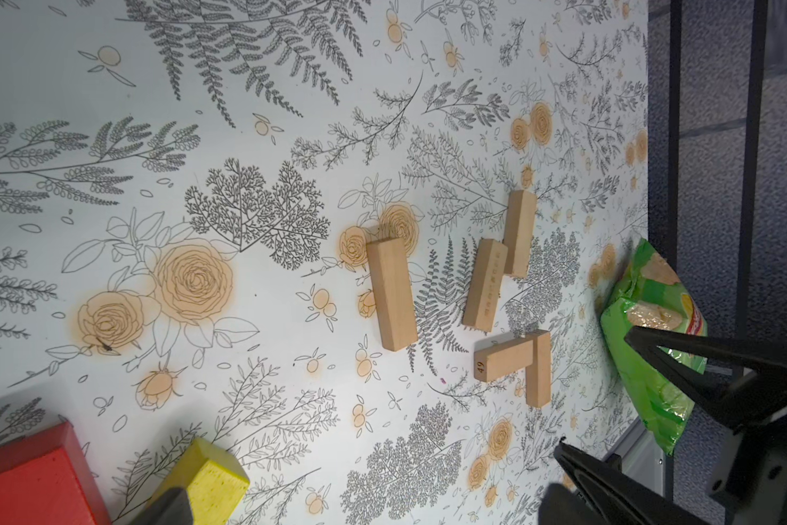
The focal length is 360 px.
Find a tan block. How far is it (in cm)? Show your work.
Pixel: (388, 259)
Opposite edges: (384, 239), (402, 348)
Span in the image = √((402 − 384)² + (348 − 239)²) = 110 px
Actual span ≈ 7.6 cm
Distance from the camera = focal length × actual span / span in the image = 360 × 7.6 / 110 = 24.9 cm
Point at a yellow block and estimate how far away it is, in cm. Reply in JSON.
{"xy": [207, 470], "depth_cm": 17.8}
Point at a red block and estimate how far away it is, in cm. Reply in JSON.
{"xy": [36, 491], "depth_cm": 14.2}
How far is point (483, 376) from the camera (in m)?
0.332
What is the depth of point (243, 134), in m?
0.202
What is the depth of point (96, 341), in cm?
17.2
